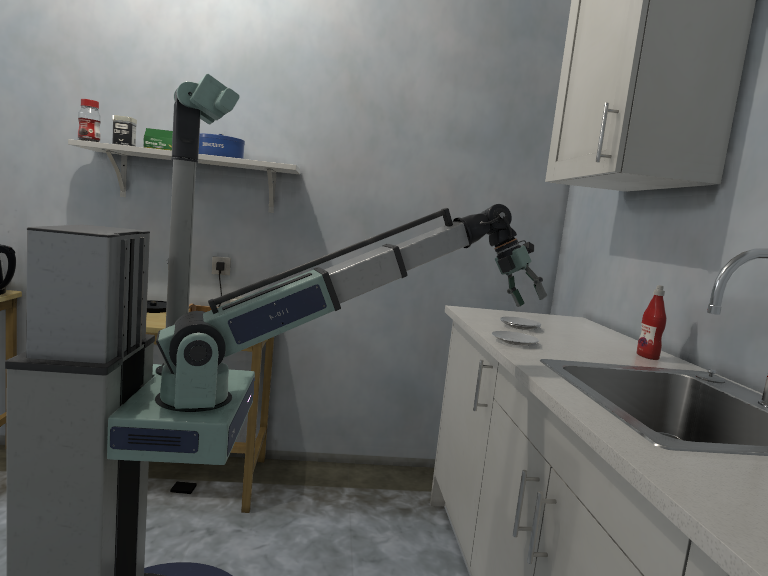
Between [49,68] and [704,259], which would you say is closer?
[704,259]

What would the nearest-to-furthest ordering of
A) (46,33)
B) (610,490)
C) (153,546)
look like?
(610,490), (153,546), (46,33)

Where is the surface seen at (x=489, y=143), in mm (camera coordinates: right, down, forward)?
(502, -687, 2399)

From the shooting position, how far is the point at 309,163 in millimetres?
2337

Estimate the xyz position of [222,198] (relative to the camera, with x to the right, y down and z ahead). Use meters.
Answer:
(-0.744, -0.413, 2.325)

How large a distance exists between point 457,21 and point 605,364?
171.6 cm

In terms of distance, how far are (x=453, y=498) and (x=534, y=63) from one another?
6.412 feet

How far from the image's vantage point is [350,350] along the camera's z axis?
248.5 cm

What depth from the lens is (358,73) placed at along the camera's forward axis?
2299 mm

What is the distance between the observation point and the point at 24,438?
979mm

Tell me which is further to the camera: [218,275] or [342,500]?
[218,275]

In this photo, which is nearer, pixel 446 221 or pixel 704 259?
pixel 446 221

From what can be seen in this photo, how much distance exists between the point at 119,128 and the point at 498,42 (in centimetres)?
170.0

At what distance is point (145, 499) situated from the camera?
4.185 feet

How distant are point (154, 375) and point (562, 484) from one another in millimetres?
990

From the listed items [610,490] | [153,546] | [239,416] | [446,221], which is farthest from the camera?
[153,546]

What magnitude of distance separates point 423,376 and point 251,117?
1.479 meters

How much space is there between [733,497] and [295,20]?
2.308 m

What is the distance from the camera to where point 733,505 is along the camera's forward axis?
2.278 ft

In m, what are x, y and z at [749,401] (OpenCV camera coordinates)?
(0.863, 0.268, 1.191)

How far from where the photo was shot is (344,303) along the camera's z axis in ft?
8.032

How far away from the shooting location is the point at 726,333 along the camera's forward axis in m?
1.417

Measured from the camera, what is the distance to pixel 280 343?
2448mm
